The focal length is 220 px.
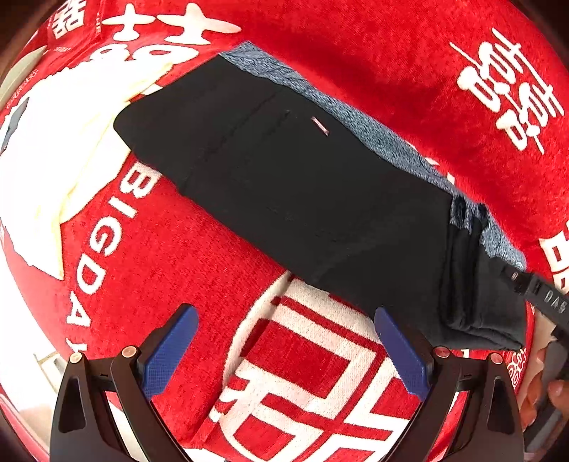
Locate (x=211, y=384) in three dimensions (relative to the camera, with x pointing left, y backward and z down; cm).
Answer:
(6.6, -15.1, 12.3)

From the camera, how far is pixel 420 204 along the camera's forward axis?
0.194m

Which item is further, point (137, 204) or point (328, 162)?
point (328, 162)

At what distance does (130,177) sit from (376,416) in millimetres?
313

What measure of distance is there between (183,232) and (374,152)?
201 mm

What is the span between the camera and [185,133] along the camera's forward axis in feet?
0.508

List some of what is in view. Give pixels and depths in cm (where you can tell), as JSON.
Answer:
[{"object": "black pants", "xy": [302, 185], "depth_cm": 17.8}, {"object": "red blanket", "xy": [373, 71], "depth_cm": 19.4}, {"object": "white cloth", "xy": [60, 142]}]

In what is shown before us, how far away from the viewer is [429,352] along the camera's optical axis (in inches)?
2.49

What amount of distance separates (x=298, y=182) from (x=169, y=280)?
0.433 feet

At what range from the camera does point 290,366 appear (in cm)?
16.2

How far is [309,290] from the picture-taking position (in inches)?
7.22

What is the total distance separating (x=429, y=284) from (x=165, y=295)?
229mm

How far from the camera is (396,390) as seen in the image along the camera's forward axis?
152mm

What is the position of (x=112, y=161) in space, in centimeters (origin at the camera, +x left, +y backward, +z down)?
(16.8, -14.9, -7.7)

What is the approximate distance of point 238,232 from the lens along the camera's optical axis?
0.501 feet

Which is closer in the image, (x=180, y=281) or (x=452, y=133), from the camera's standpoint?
(x=180, y=281)

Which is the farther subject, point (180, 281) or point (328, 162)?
point (328, 162)

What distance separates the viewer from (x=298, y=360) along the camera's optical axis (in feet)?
0.538
